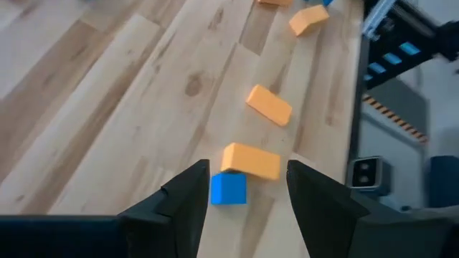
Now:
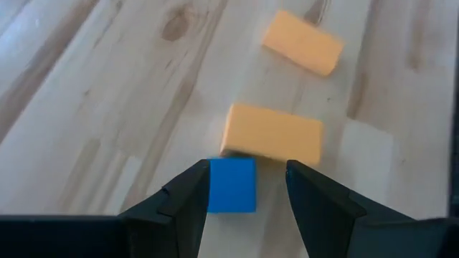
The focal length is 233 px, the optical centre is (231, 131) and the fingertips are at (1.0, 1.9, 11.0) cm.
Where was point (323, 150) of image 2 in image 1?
[280, 171]
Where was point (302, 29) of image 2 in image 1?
[269, 96]
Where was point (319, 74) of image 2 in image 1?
[278, 124]
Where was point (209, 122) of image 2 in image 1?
[214, 152]
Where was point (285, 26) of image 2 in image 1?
[260, 95]
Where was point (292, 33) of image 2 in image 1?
[264, 99]
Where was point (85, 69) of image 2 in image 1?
[136, 111]
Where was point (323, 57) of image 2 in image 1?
[281, 116]
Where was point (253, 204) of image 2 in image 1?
[245, 200]
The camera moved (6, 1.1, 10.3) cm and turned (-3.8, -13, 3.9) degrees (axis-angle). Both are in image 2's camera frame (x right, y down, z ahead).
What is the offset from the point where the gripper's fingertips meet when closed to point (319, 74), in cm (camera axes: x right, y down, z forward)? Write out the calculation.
Match in image 1: (278, 124)
Lens distortion: small
Without the rotation = (278, 124) rotated by (3.8, 13, -3.9) degrees = (336, 102)
Shift in y = 102 - 74 = 28 px
Pixels from centre = 102 - 131 = -29 px
Depth = (focal length * move down - pixels from centre * move ahead) / shift = (233 * 1.1 - (-29) * 10.3) / 28 = (256.3 - (-298.7)) / 28 = 555 / 28 = 19.8 cm
Right of the camera = (x - centre x) * depth / focal length = (319 - 231) * 19.8 / 233 = 7.5 cm
Down from the camera = (y - centre y) * depth / focal length = (74 - 131) * 19.8 / 233 = -4.8 cm
From the fingertips = (right, down, depth) - fingertips = (7.5, -4.8, 19.8) - (1.0, 1.9, 11.0) = (6.5, -6.7, 8.8) cm
Between the fingers? no
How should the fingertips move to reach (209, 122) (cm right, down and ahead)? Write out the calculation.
Match in image 1: (214, 152)
Lens distortion: small
Without the rotation = (214, 152) rotated by (3.8, 13, -3.9) degrees = (268, 136)
Shift in x = 268 - 209 = 59 px
Pixels from centre = 268 - 231 = 37 px
Depth = (focal length * move right - pixels from centre * move ahead) / shift = (233 * 6 - 37 * 10.3) / 59 = (1398 - 381.1) / 59 = 1016.9 / 59 = 17.2 cm
Right of the camera = (x - centre x) * depth / focal length = (209 - 231) * 17.2 / 233 = -1.6 cm
Down from the camera = (y - centre y) * depth / focal length = (122 - 131) * 17.2 / 233 = -0.7 cm
From the fingertips = (right, down, depth) - fingertips = (-1.6, -0.7, 17.2) - (1.0, 1.9, 11.0) = (-2.6, -2.6, 6.2) cm
Between the fingers? no
